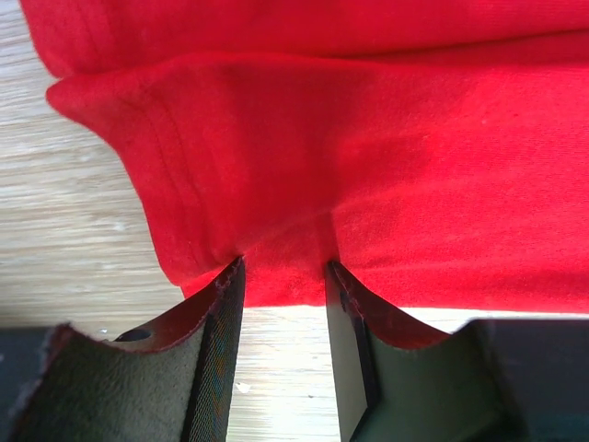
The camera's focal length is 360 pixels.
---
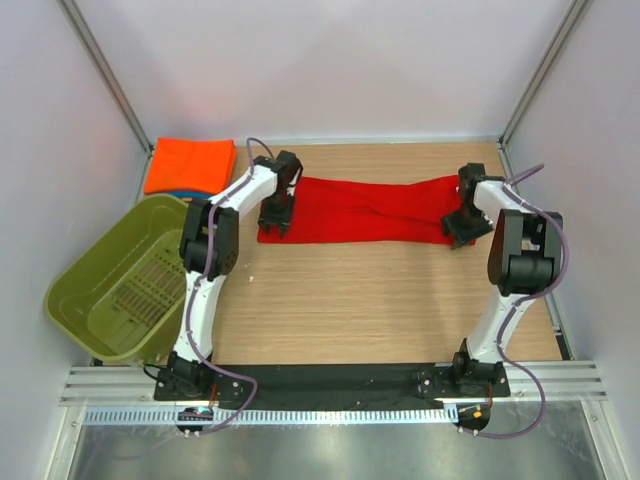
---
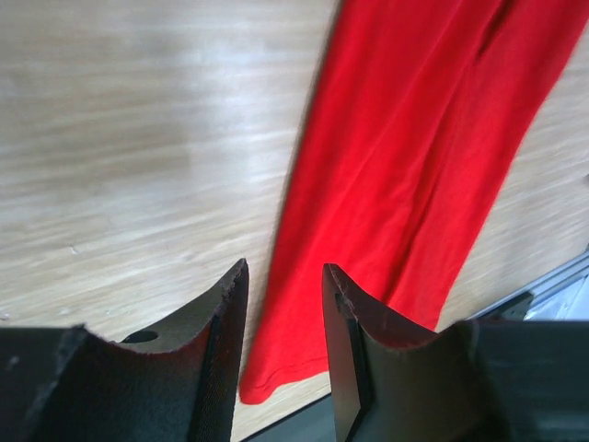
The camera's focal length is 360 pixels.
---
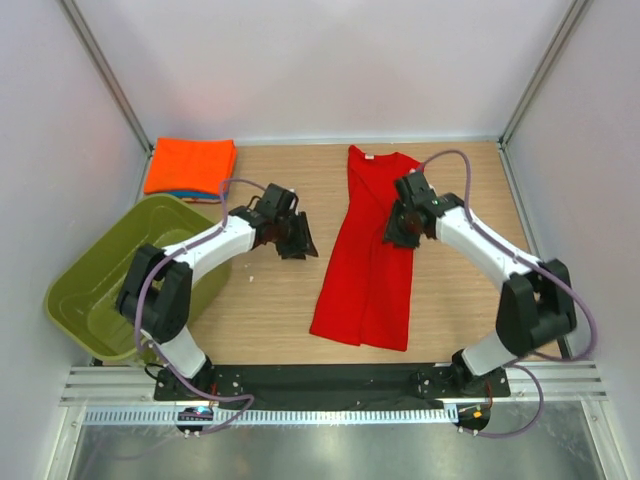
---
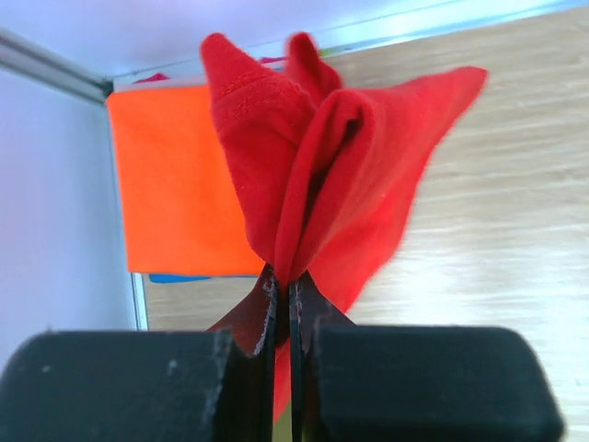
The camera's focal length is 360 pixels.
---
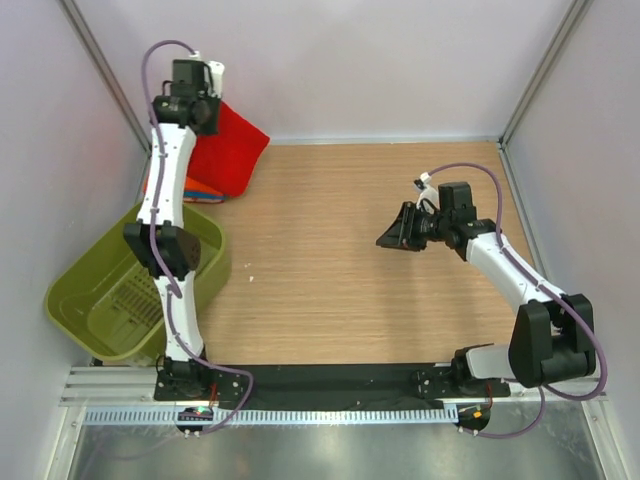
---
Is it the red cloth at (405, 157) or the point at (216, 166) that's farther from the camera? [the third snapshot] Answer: The red cloth at (405, 157) is deeper.
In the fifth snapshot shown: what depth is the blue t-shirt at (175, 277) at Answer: 0.406 meters.
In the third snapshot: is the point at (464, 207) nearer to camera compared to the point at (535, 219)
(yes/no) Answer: Yes.
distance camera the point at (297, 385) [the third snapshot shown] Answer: The camera is 0.338 meters from the point at (297, 385).
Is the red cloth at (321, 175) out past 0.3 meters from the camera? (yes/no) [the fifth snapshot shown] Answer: No.
